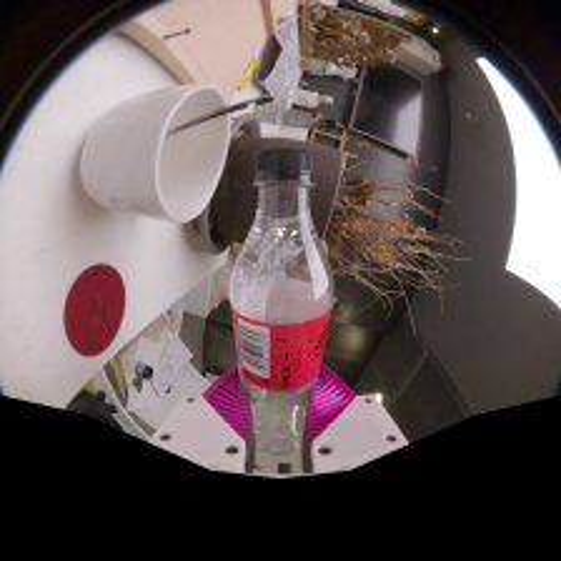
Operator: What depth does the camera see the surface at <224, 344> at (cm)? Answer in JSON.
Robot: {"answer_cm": 323.0}
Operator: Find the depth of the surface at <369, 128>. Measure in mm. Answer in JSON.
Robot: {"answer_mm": 1872}
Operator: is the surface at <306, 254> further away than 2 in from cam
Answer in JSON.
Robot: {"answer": true}
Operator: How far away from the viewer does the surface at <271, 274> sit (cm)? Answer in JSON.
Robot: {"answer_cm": 8.3}
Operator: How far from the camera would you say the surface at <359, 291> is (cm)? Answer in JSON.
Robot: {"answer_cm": 267.5}
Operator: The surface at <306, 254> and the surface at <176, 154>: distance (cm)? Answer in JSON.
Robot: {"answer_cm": 13.8}
